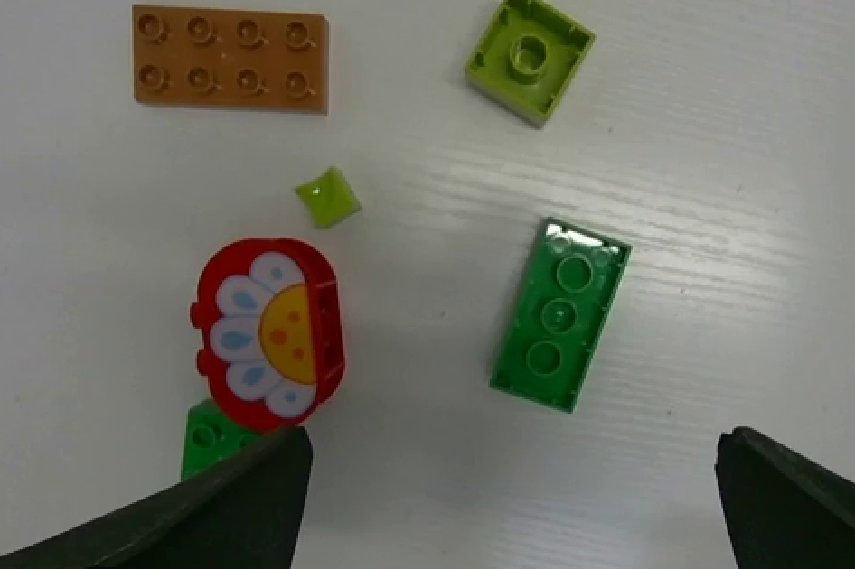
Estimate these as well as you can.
Input: Versus the orange-brown plate at [232, 56], is the green brick at [561, 311] further right or further left in the image?
Options: left | right
Output: right
Input: In the picture, would the orange-brown plate at [232, 56] be moved right or left to get to the yellow-green brick at [530, 56]?
Options: left | right
Output: right
Input: For reaching the green brick at [561, 311], does the orange-brown plate at [232, 56] go up or down in the picture?
Options: up | down
Output: down
Input: In the image, should the yellow-green brick at [530, 56] move up or down to reach the green brick at [561, 311]?
Options: up | down
Output: down
